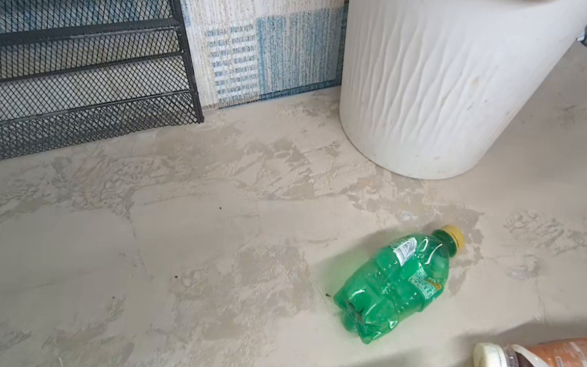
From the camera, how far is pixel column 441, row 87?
33.4 cm
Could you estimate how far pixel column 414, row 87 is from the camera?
34.7 cm
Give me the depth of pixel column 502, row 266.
37.5 cm
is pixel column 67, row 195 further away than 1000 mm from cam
no
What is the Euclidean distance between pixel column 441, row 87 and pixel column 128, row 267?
36.2 cm
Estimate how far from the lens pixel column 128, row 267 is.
36.2 cm
